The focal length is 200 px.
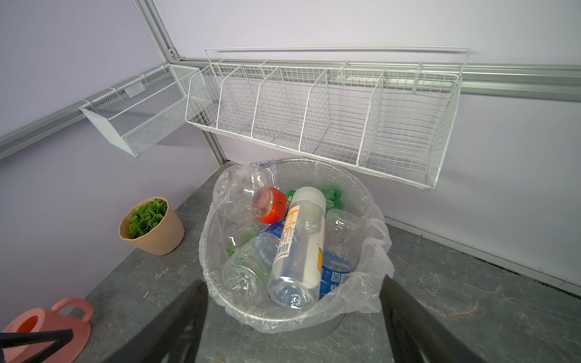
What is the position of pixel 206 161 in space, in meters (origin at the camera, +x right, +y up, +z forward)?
(-0.373, 0.052, 0.877)

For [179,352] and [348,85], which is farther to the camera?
[348,85]

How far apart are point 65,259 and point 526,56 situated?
1.054 meters

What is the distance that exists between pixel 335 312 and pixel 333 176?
0.678 ft

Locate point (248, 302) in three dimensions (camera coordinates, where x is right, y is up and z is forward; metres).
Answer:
(-0.055, -0.145, 0.247)

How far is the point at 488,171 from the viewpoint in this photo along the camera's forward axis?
39.8cm

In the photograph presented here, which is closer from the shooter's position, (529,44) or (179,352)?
(179,352)

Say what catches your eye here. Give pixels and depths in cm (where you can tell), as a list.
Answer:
- white-labelled bottle (299, 251): 24.1 cm
- pink watering can (47, 327)

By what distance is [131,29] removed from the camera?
0.562 metres

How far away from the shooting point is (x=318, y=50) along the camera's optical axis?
16.02 inches

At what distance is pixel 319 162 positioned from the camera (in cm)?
38.5

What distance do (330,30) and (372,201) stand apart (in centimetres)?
29.7

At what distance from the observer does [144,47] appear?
1.956 ft

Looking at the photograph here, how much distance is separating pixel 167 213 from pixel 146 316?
245mm

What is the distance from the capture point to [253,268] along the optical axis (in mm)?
245

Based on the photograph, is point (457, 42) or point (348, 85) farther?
point (348, 85)

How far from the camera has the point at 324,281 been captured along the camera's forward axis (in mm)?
290

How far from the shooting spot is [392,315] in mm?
83
